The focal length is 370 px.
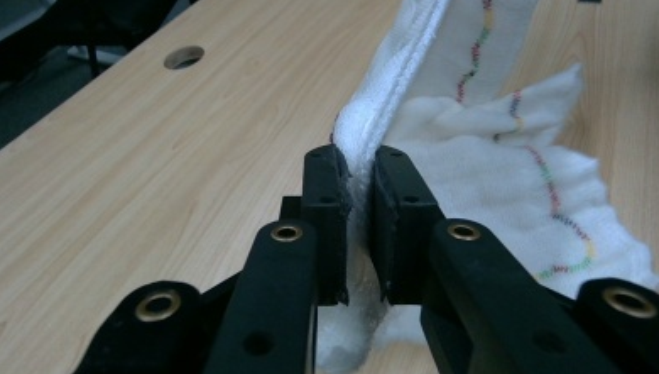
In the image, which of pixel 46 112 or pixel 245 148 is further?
pixel 46 112

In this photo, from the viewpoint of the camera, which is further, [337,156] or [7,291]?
[7,291]

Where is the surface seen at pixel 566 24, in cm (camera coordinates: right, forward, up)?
(24.3, 37.3, 16.6)

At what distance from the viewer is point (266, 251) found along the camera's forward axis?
0.071 m

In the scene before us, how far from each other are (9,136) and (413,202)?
1.973 meters

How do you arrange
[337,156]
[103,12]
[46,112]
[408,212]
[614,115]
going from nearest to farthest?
[408,212] < [337,156] < [614,115] < [103,12] < [46,112]

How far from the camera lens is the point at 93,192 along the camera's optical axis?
312 mm

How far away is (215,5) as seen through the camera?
509mm

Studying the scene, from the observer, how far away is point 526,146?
0.265 m

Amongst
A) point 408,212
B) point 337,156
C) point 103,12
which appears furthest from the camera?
point 103,12

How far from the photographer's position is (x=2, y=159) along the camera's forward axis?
1.170 ft

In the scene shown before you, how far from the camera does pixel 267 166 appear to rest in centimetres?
30.3

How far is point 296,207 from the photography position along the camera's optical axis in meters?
0.094

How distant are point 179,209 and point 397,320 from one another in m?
0.186

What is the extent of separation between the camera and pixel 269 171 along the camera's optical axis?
29.9 cm

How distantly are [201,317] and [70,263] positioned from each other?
269 mm

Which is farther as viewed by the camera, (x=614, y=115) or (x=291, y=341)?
(x=614, y=115)

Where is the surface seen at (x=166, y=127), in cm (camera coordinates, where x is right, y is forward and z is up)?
(-15.8, 35.3, 5.7)

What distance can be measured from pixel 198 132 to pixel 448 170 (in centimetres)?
22.5

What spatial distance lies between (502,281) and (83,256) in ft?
0.985

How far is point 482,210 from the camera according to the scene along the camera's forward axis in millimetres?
238

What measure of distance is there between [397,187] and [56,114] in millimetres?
446

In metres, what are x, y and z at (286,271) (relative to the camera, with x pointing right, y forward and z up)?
(-0.008, 0.065, -0.015)
